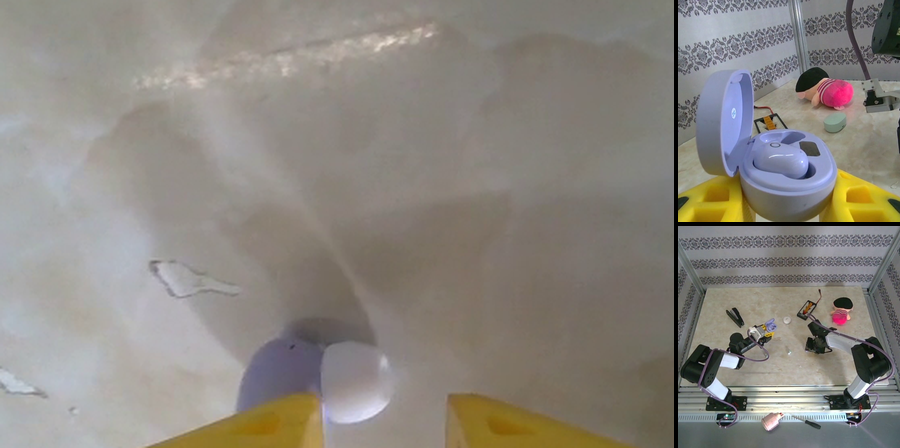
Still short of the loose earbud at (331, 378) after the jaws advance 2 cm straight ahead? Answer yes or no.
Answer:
No
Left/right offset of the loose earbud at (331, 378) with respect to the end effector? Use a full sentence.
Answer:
The side offset from the fingertips to the loose earbud at (331, 378) works out to 0.8 cm left.
